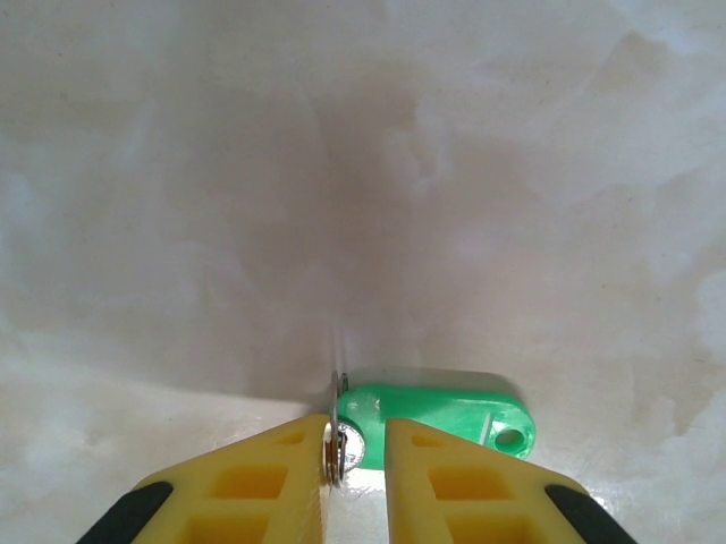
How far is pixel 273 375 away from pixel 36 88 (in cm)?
7.4

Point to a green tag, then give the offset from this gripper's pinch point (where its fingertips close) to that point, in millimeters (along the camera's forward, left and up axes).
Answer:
(437, 415), offset (7, -18, 3)

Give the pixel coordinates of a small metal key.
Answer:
(336, 444)

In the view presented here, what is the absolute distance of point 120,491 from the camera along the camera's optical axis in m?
0.108

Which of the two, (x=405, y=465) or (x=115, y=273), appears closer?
(x=405, y=465)

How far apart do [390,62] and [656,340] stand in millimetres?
85

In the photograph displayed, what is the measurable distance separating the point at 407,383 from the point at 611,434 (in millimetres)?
53

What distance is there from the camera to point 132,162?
88mm

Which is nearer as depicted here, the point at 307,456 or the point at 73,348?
the point at 307,456

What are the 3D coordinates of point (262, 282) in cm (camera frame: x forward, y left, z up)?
(9.5, 2.0, -0.1)

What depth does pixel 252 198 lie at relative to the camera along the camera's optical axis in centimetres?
9.1

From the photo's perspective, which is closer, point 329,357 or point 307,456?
point 307,456

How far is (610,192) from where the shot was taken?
0.093 m

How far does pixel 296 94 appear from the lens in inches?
3.39

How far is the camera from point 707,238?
0.096 metres

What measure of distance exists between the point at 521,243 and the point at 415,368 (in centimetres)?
3.6

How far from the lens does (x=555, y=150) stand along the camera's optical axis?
0.296 ft

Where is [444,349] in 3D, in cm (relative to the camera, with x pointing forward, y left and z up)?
(10.1, -2.0, -1.7)

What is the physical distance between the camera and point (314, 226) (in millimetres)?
93
